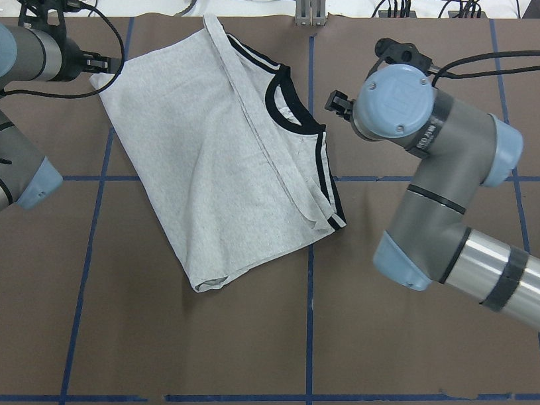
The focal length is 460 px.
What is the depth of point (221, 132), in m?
0.927
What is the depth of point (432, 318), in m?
0.806
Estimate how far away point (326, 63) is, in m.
0.994
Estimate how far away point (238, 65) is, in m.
0.958
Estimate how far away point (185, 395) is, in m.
0.758
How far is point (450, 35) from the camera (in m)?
1.028
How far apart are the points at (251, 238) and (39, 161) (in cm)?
34.9
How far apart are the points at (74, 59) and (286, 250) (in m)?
0.463
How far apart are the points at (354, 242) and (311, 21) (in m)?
0.517
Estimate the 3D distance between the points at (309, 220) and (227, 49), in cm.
42.1
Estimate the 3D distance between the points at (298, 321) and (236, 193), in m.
0.273
